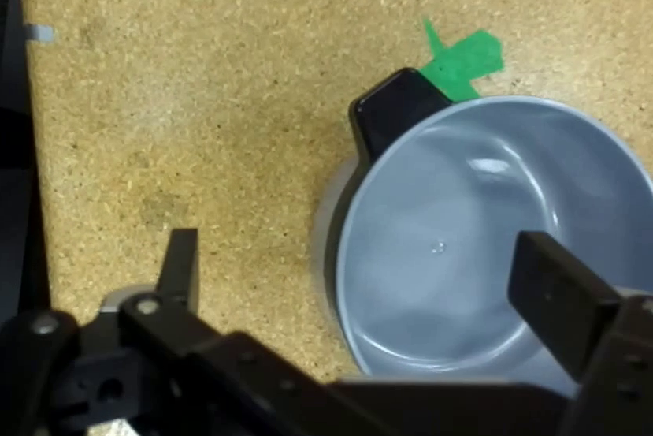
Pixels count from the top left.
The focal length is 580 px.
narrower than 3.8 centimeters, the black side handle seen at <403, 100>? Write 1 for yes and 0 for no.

1

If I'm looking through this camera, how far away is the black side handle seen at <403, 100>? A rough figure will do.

The camera is 0.25 meters from the black side handle seen at <403, 100>.

